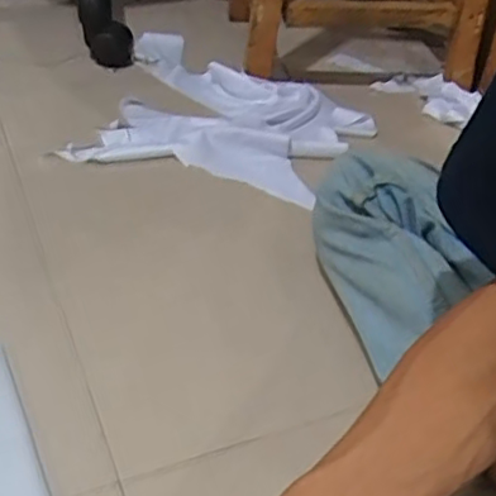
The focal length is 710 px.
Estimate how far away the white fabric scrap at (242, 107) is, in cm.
91.4
